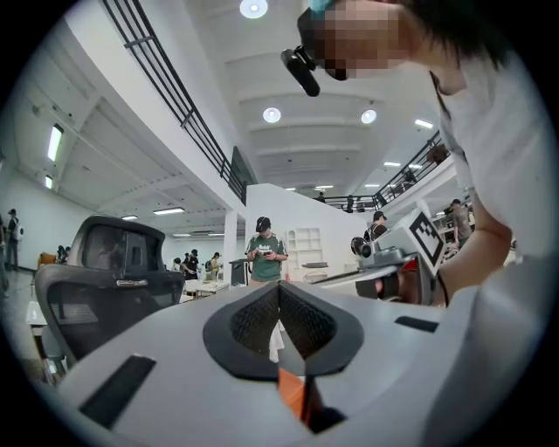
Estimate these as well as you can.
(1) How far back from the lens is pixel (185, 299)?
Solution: About 149cm
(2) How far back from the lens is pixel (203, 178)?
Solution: About 208cm
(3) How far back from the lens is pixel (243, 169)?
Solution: About 498cm
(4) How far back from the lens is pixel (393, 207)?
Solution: About 414cm
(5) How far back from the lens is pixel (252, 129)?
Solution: About 409cm
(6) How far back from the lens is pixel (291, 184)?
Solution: About 658cm
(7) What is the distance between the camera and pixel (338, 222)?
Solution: About 382cm
